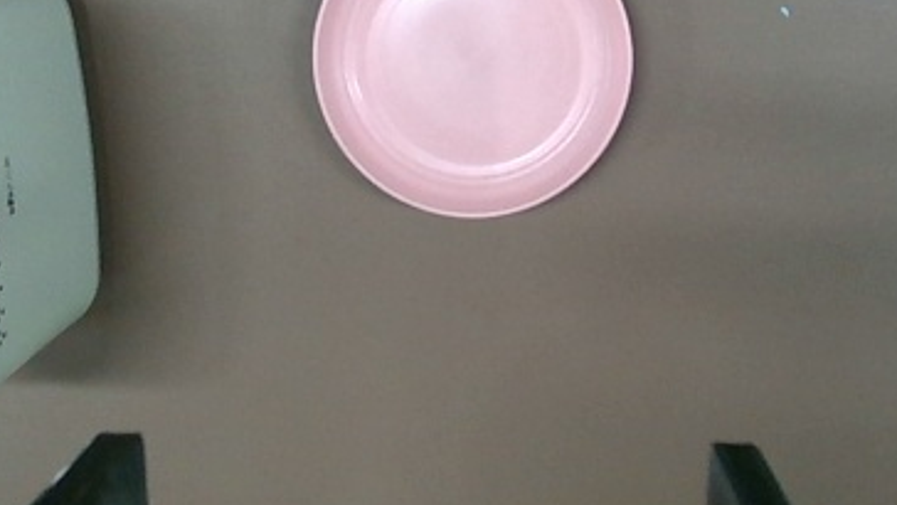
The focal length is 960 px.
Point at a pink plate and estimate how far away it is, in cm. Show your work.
Location: (471, 55)
Endpoints: (314, 57), (632, 57)
Span in the image = 632 - 314 = 318 px
True span ≈ 20.0 cm
Distance from the camera = focal length × true span / span in the image = 960 × 20.0 / 318 = 60.4 cm
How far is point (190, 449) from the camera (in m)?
0.66
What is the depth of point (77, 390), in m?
0.66
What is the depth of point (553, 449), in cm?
65.4
